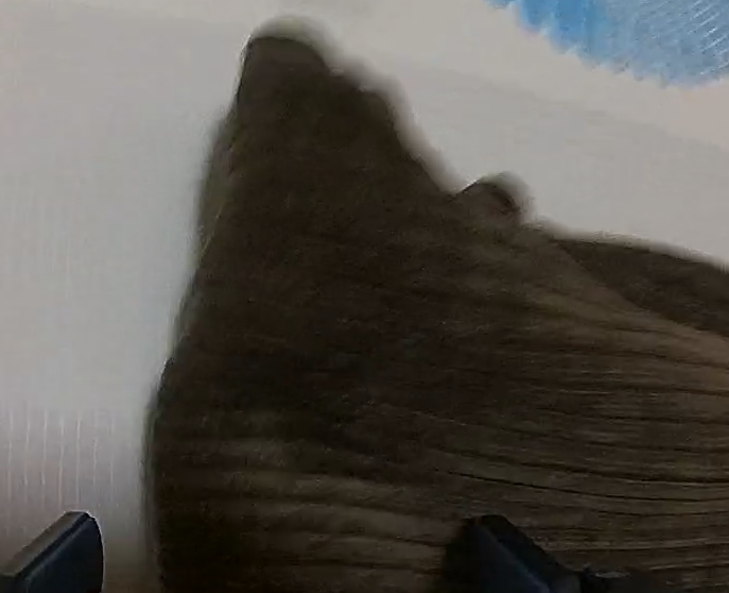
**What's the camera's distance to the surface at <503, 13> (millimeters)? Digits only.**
277

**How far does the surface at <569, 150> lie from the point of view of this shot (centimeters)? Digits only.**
27.4

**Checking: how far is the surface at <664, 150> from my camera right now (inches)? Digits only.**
11.8

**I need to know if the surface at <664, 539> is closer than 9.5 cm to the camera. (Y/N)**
N

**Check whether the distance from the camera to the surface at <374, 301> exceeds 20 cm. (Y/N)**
N

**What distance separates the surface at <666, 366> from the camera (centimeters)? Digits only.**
17.6

